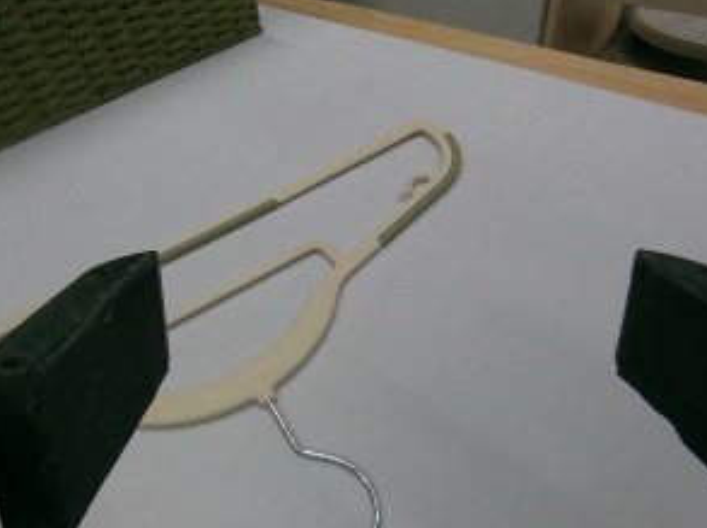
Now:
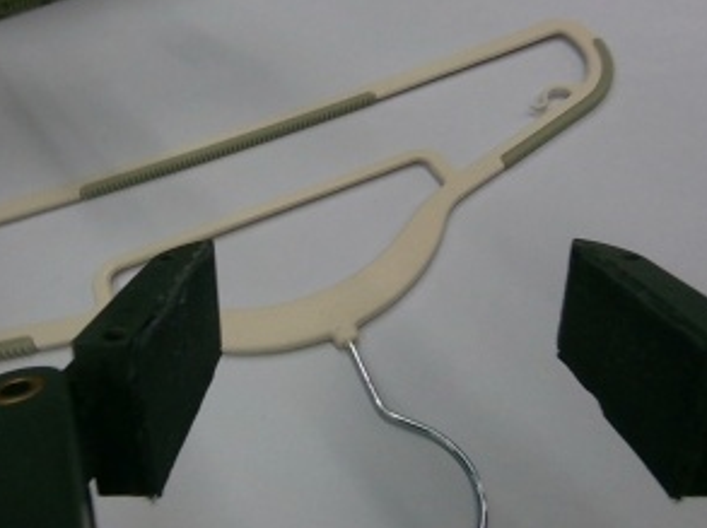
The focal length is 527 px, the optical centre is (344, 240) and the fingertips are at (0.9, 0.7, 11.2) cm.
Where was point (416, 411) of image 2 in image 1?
[323, 445]
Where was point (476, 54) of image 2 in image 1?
[356, 156]
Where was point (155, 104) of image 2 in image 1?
[91, 233]
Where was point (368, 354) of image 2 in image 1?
[285, 410]
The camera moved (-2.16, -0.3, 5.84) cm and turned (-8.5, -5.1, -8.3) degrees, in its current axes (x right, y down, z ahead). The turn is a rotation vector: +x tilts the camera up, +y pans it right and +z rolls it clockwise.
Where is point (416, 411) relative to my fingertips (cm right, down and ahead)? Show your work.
Match in image 1: (323, 445)
Lens distortion: small
Without the rotation = (323, 445) rotated by (8.5, 5.1, 8.3) degrees = (347, 358)
Disparity in x = 347 - 416 = -69 px
Pixels from centre = 347 - 344 = 3 px
Depth = (focal length · move right - pixels from centre · move ahead) / disparity = (527 · (-2.16) - 3 · 5.84) / (-69) = (-1138.32 - 17.52) / (-69) = -1155.84 / (-69) = 16.8 cm
Right of the camera = (x - centre x) · depth / focal length = (416 - 344) · 16.8 / 527 = 2.3 cm
Down from the camera = (y - centre y) · depth / focal length = (411 - 240) · 16.8 / 527 = 5.5 cm
From the fingertips = (right, down, depth) - fingertips = (2.3, 5.5, 16.8) - (0.9, 0.7, 11.2) = (1.4, 4.8, 5.6) cm
Between the fingers? no
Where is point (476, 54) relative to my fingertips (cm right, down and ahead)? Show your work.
Match in image 1: (356, 156)
Lens distortion: small
Without the rotation = (356, 156) rotated by (8.5, 5.1, 8.3) degrees = (423, 79)
Disparity in x = 423 - 476 = -53 px
Pixels from centre = 423 - 344 = 79 px
Depth = (focal length · move right - pixels from centre · move ahead) / disparity = (527 · (-2.16) - 79 · 5.84) / (-53) = (-1138.32 - 461.36) / (-53) = -1599.68 / (-53) = 30.2 cm
Right of the camera = (x - centre x) · depth / focal length = (476 - 344) · 30.2 / 527 = 7.6 cm
Down from the camera = (y - centre y) · depth / focal length = (54 - 240) · 30.2 / 527 = -10.7 cm
From the fingertips = (right, down, depth) - fingertips = (7.6, -10.7, 30.2) - (0.9, 0.7, 11.2) = (6.7, -11.4, 19.0) cm
Between the fingers? no
